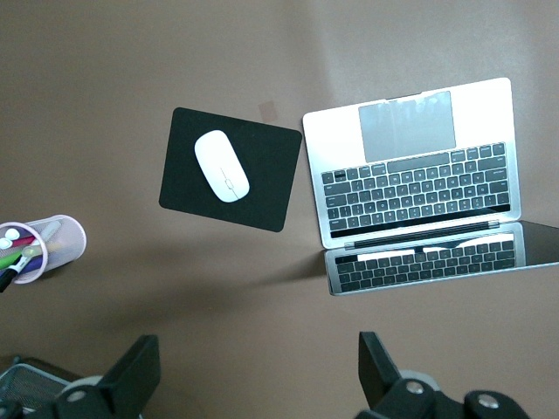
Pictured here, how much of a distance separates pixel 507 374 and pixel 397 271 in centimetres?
35.2

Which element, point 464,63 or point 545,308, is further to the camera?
point 545,308

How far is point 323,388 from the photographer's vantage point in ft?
1.872

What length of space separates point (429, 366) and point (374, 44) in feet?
1.683

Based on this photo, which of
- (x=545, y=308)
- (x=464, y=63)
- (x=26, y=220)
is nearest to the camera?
(x=464, y=63)

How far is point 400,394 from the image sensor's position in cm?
10.2

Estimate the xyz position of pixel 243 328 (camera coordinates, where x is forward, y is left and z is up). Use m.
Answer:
(0.566, 0.065, -0.193)

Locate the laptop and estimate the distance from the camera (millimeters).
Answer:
(420,175), 508 millimeters

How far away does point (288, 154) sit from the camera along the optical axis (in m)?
0.522

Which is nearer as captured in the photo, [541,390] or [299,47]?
[299,47]

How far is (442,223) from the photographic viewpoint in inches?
20.35

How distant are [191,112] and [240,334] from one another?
37.1 centimetres

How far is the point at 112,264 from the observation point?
56.7 centimetres

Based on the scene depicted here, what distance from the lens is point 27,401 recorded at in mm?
571

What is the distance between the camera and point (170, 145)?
1.745 ft

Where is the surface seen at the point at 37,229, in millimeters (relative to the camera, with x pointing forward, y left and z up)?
(494, 361, -23)

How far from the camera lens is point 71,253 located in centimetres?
53.9

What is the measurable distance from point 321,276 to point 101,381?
0.450 meters
